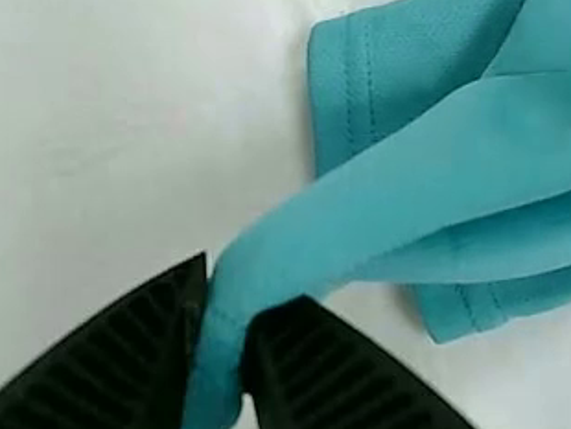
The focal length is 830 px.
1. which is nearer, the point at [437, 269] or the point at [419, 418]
the point at [419, 418]
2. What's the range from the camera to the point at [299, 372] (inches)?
4.3 in
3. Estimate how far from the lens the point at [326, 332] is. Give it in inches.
4.7 in
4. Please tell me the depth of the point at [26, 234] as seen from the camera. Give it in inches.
11.9 in
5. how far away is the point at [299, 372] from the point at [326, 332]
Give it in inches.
0.4 in
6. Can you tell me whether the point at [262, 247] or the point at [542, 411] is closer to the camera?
the point at [262, 247]
